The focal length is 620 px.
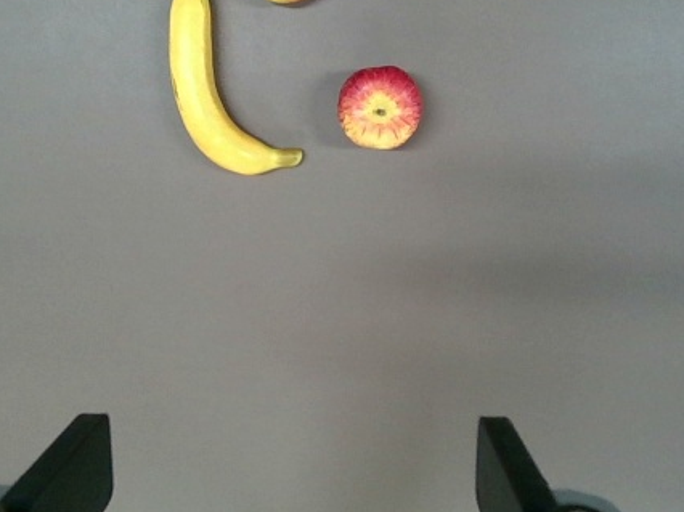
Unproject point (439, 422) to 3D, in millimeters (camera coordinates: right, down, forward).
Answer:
(103, 176, 673)

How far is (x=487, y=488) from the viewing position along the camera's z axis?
14.9cm

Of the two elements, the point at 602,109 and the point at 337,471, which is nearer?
the point at 602,109

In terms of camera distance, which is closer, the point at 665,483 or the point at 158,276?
the point at 158,276

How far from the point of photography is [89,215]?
0.623 metres

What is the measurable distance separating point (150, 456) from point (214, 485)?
0.077 meters

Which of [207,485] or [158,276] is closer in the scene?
[158,276]

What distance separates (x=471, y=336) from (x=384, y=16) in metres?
0.328

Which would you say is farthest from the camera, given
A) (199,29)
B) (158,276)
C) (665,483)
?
(665,483)

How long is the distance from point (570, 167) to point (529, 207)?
55 mm

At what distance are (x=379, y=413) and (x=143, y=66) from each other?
1.398ft

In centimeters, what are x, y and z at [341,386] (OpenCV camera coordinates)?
(-0.1, 13.6, 66.5)

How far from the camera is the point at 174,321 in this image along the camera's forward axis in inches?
25.61

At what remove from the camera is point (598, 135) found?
1.930ft

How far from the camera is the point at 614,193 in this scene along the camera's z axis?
603 millimetres

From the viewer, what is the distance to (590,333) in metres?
0.642

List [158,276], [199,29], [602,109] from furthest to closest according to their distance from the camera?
1. [158,276]
2. [602,109]
3. [199,29]

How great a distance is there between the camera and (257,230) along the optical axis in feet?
2.042

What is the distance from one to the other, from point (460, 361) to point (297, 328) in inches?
6.74

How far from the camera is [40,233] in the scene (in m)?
0.629

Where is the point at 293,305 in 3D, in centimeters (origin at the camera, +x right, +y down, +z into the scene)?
(-5.0, 5.0, 64.3)

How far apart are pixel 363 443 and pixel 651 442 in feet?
0.996

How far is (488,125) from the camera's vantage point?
1.932ft
